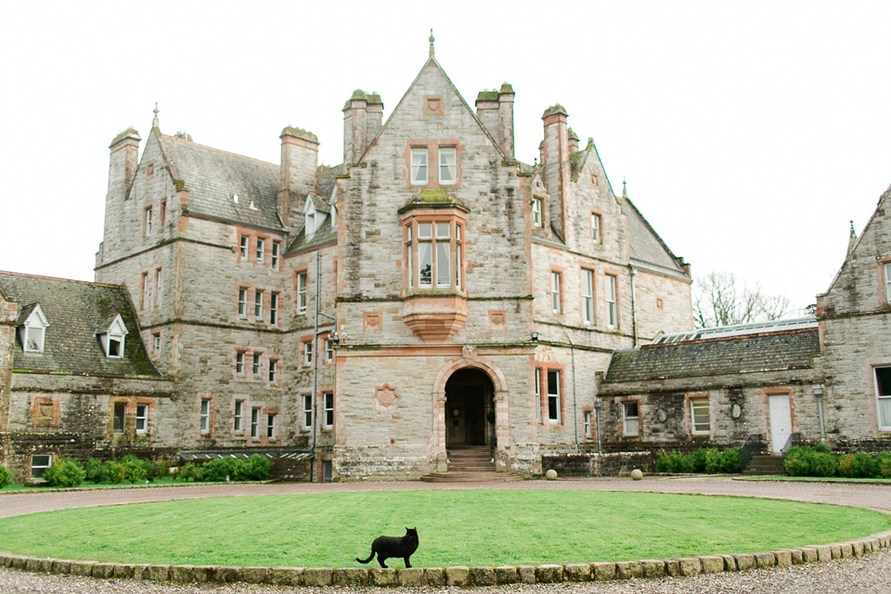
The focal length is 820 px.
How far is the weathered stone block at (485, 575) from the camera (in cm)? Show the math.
Edge pixels: (472, 576), (496, 576)
Physical size ≈ 26.2 cm
Apparent size = 496 − 472 = 24 px
Depth = focal length × physical size ÷ apparent size = 820 × 26.2 ÷ 24 = 895.2 cm
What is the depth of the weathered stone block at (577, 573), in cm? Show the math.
Edge pixels: (564, 572), (591, 572)
Physical size ≈ 30.3 cm
Apparent size = 591 − 564 = 27 px
Depth = focal length × physical size ÷ apparent size = 820 × 30.3 ÷ 27 = 920.2 cm
